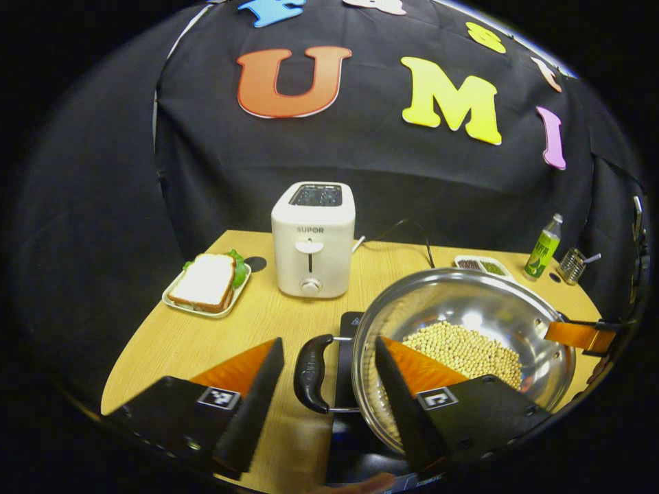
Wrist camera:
Find a steel pot and give the pixel. (481, 309)
Please compare pixel (288, 275) and pixel (299, 121) and say which is nearer to the camera. pixel (288, 275)
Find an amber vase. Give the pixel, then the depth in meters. no amber vase in view
Point to the white toaster. (313, 240)
Do you have the plate in sight? yes
Need depth of the black induction cooktop from the camera. No need to be exact. 0.25m
